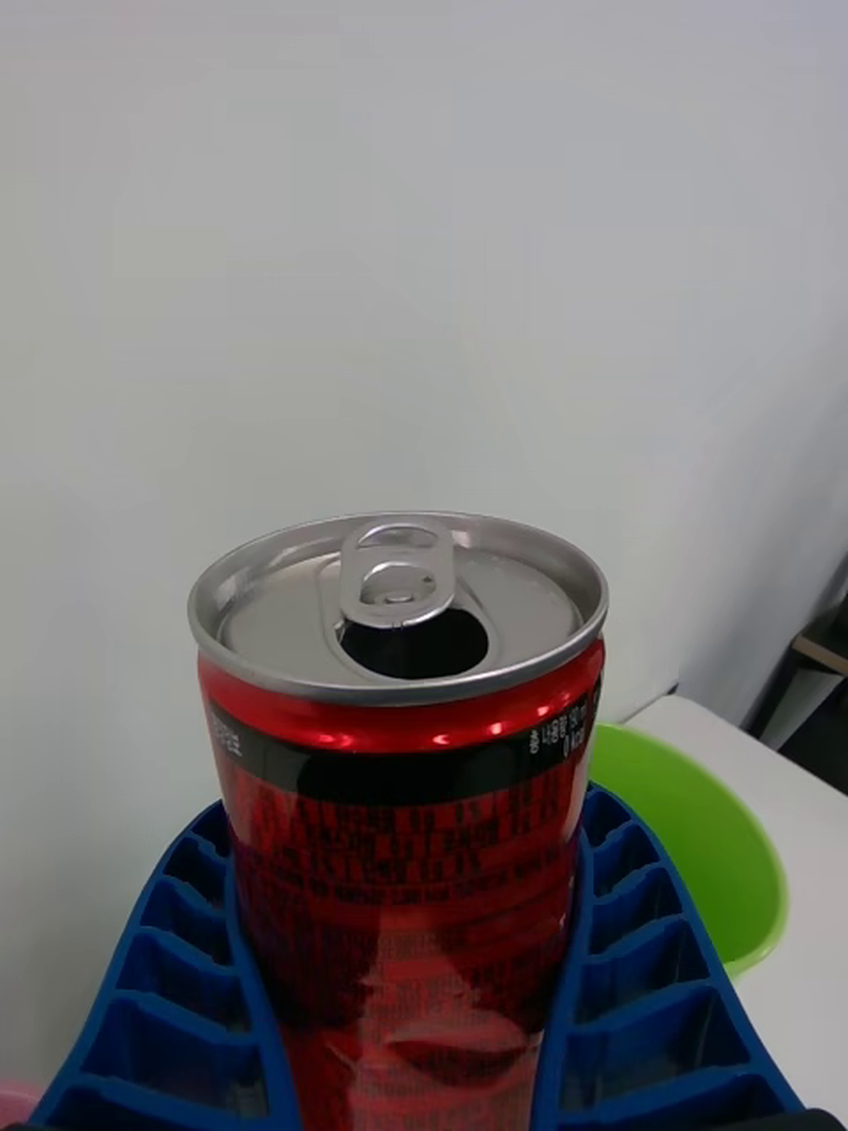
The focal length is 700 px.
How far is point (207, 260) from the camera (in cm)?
22.9
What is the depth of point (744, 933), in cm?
34.6
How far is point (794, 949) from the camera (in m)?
0.574
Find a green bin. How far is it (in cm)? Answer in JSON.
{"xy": [698, 865], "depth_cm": 40.7}
